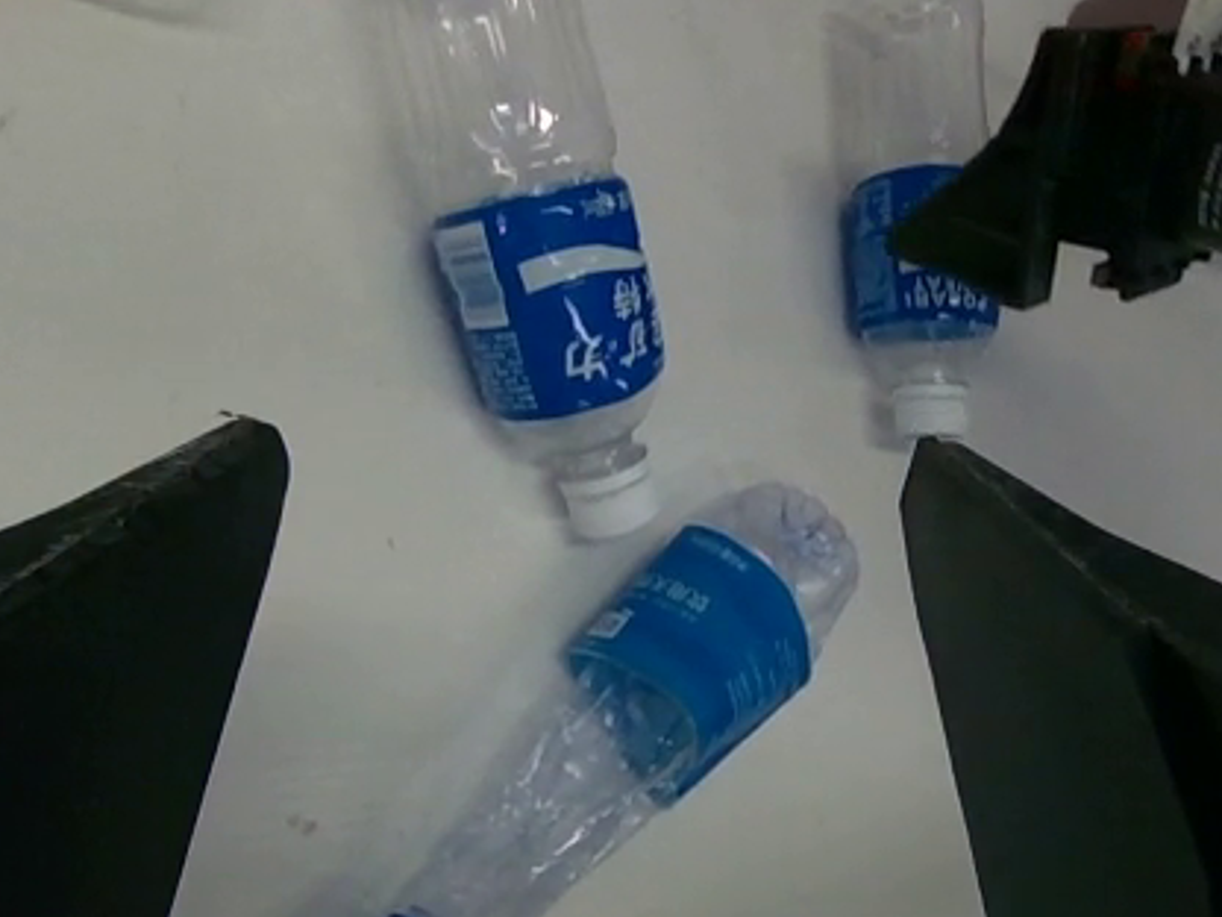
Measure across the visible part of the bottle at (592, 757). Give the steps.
Physical size ≈ 5.2 cm
Edge pixels: (539, 704), (651, 816)
Size in the image = sqrt((651 - 539)^2 + (816 - 704)^2) = 158 px
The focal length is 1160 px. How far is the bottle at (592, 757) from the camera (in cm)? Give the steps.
Depth = focal length * physical size / size in the image = 1160 * 5.2 / 158 = 38.2 cm
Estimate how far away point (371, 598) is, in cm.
35.4
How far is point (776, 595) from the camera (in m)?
0.39
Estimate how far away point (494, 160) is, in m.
0.35
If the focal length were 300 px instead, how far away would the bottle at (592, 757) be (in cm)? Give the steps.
Depth = focal length * physical size / size in the image = 300 * 5.2 / 158 = 9.9 cm
